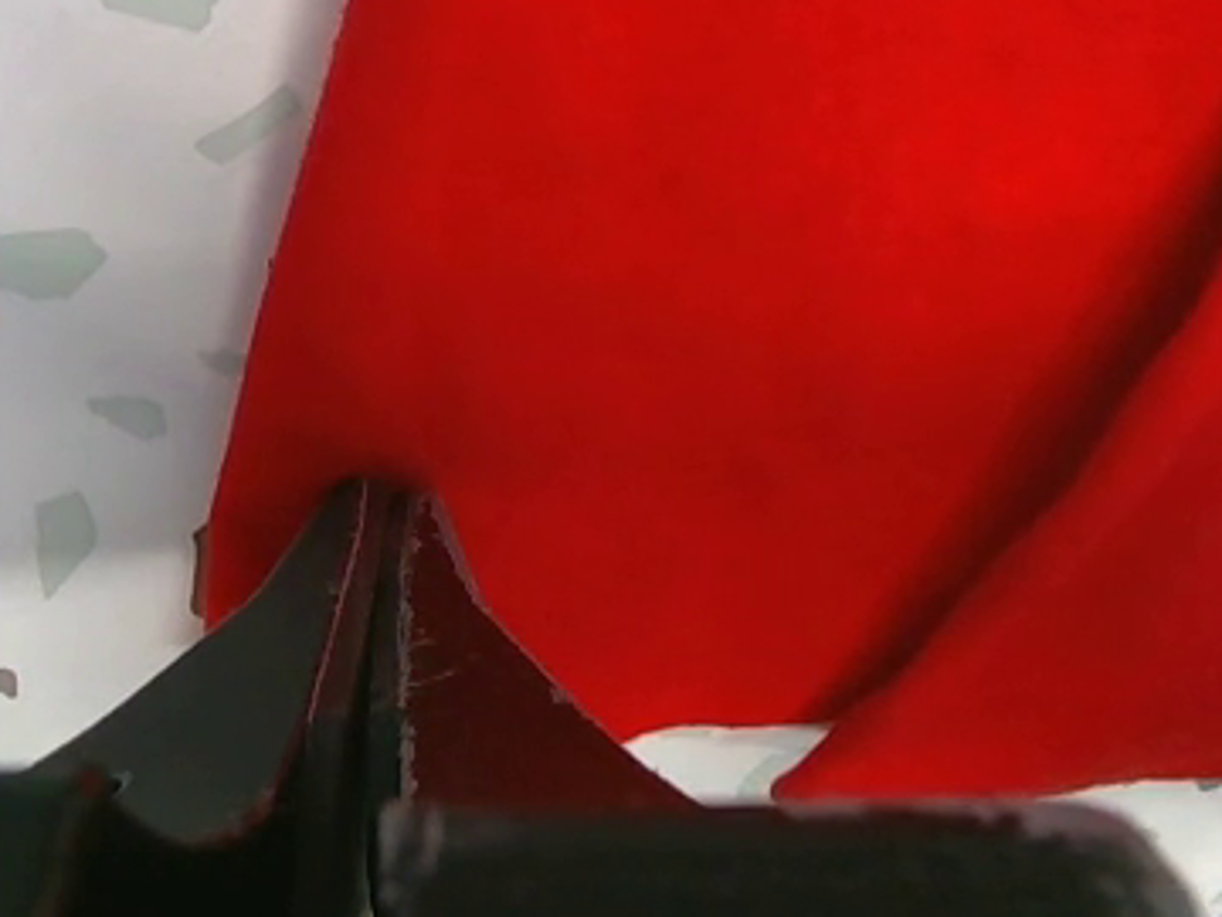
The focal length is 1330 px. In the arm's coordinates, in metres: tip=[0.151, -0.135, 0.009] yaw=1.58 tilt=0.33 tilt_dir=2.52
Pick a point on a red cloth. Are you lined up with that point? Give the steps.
Red cloth: pixel (908, 215)
Going straight down, the gripper lands at: (385, 504)
Offset right in the image ≈ 0.055 m
Offset up in the image ≈ 0.032 m
Image right, in the arm's axes = (cos(yaw), sin(yaw)) = (cos(1.58), sin(1.58)) = (-0.009, 1.000)
Image up, in the arm's axes = (-sin(yaw), cos(yaw)) = (-1.000, -0.009)
Move = offset right × image right + offset up × image up = 0.055 × (-0.009, 1.000) + 0.032 × (-1.000, -0.009) = (-0.032, 0.055) m
Target = tip + move = (0.151, -0.135) + (-0.032, 0.055) = (0.119, -0.080) m
Distance to move = √((-0.032)² + 0.055²) = 0.064 m
Lined up (within 0.02 m)? 0.064 ≥ 0.02, so no
